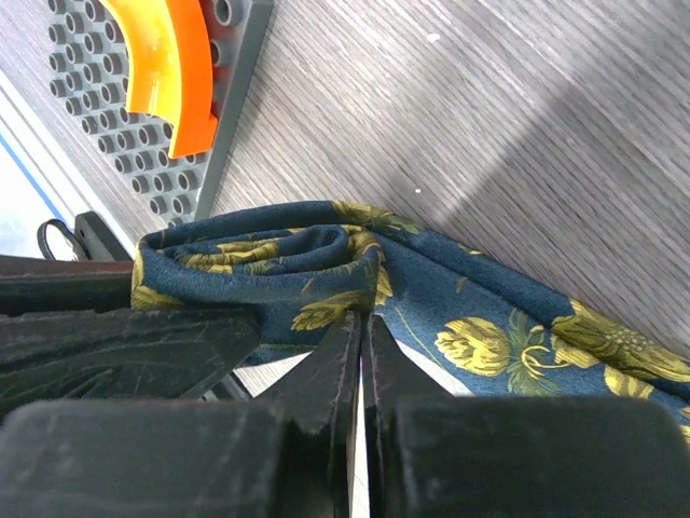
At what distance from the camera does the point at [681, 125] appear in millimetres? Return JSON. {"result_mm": 100}
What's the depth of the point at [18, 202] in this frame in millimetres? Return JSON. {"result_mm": 404}
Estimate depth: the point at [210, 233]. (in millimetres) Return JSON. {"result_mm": 128}
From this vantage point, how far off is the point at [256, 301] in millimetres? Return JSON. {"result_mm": 116}
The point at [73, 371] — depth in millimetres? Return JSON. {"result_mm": 95}
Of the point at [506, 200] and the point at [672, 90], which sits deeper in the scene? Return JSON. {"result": "point at [506, 200]"}
